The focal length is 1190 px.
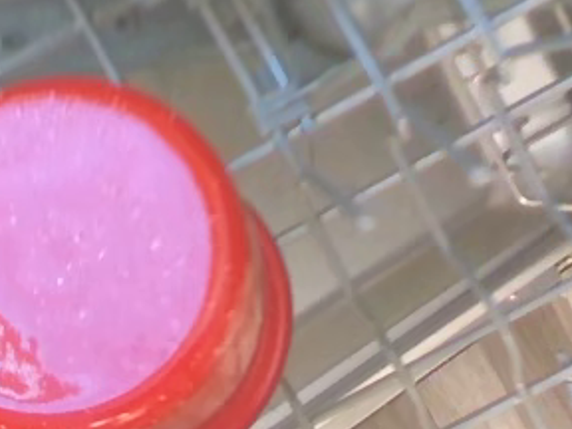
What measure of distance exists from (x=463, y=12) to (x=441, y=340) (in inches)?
13.95

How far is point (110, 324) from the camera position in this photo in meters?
0.238

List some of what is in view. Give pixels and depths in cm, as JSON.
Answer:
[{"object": "mug", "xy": [76, 267], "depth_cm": 24.1}]

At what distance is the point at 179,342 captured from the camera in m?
0.237

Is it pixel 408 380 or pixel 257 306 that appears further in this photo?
pixel 408 380

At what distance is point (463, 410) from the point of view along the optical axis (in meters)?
1.073

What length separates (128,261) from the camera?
241mm

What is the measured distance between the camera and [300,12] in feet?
1.177

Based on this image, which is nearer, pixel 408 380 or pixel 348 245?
pixel 408 380

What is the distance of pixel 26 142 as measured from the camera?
24.8cm

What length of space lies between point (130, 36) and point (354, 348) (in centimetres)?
31.7

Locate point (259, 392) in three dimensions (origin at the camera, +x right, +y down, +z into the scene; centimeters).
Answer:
(-0.6, 4.4, 29.3)

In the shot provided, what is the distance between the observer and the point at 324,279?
69.7 centimetres

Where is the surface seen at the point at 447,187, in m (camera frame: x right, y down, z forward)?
(0.095, -0.015, 0.719)

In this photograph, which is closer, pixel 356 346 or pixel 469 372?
pixel 356 346

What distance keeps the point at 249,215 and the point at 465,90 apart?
1.502ft

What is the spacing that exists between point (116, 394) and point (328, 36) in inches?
6.19

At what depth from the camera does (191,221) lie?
0.241 m
